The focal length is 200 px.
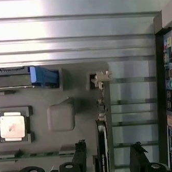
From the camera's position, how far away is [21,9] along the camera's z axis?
0.373m

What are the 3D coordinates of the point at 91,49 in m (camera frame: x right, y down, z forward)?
(0.010, -0.066, 0.370)

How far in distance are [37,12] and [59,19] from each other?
0.042 meters

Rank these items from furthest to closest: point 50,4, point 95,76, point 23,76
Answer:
1. point 50,4
2. point 95,76
3. point 23,76

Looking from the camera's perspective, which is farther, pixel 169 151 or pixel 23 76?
pixel 169 151

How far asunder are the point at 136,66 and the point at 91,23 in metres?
0.113

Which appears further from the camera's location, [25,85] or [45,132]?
[45,132]

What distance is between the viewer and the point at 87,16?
0.370 m

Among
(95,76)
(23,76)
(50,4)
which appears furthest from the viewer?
(50,4)

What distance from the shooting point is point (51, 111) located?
0.739 ft

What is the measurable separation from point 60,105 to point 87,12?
21.2 centimetres

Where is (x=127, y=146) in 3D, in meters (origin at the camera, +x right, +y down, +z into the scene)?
(0.077, 0.112, 0.370)

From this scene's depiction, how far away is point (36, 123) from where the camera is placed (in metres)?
0.366

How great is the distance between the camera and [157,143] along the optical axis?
36.7cm

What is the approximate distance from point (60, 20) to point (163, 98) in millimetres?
232

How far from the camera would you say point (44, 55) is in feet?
1.223

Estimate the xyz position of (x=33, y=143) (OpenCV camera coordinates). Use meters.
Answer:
(-0.093, 0.103, 0.366)

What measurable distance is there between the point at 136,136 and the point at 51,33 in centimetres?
24.5

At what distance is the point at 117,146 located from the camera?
0.371 meters

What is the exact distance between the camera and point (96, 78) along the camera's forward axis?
0.245 metres

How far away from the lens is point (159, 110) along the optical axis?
1.143 ft
